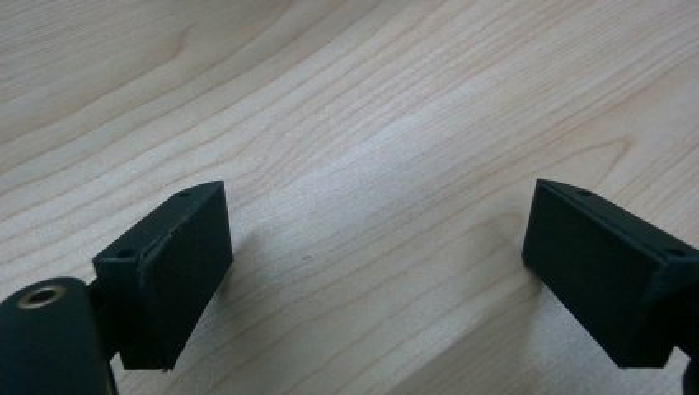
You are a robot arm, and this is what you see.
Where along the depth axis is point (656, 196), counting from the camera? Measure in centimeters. 13.5 centimeters
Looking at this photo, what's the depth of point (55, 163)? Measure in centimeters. 14.2 centimeters
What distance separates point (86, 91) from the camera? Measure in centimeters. 15.7 centimeters
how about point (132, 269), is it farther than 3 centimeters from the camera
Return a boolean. True
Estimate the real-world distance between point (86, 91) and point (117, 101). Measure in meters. 0.017 meters
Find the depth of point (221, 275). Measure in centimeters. 10.0 centimeters
